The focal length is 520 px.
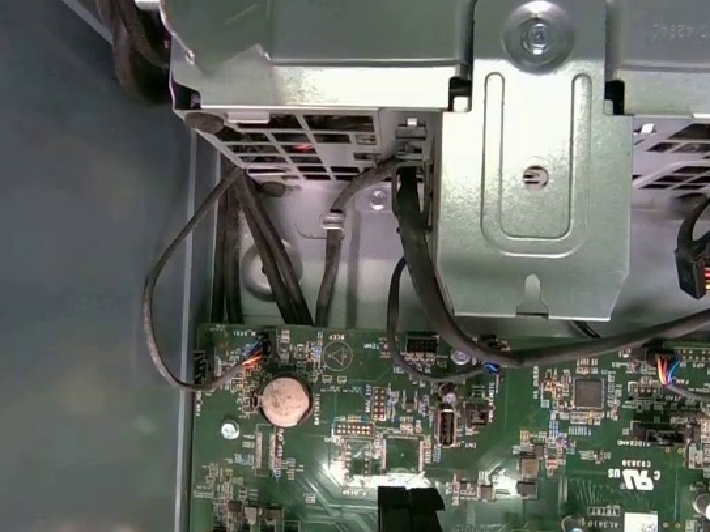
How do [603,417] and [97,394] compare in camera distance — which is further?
[603,417]

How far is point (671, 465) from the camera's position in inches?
7.80

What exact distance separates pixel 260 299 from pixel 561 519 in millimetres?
157

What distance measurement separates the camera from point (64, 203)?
13.8 cm

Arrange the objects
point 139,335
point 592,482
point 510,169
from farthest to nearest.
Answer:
1. point 592,482
2. point 139,335
3. point 510,169

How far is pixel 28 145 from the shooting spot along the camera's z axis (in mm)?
124

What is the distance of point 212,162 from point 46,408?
122mm

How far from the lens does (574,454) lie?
0.202 metres

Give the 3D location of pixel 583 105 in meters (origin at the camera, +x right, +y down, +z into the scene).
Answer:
(0.058, -0.041, 0.130)

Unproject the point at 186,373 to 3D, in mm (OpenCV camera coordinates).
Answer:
(-69, 44, 212)

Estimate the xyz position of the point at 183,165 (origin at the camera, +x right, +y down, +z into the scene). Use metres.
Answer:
(-0.068, -0.040, 0.208)

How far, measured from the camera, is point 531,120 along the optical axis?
0.131 meters

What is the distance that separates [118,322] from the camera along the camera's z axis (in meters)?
0.164

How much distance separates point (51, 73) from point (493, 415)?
186 millimetres

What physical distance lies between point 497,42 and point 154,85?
0.338 feet

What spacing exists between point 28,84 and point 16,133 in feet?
0.043

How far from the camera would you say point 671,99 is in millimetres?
131

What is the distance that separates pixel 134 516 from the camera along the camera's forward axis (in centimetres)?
17.5

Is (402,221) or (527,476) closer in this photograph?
(402,221)

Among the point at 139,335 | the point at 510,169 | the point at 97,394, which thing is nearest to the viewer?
the point at 510,169

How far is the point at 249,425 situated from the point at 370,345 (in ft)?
0.200

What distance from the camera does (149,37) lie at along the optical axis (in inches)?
5.46
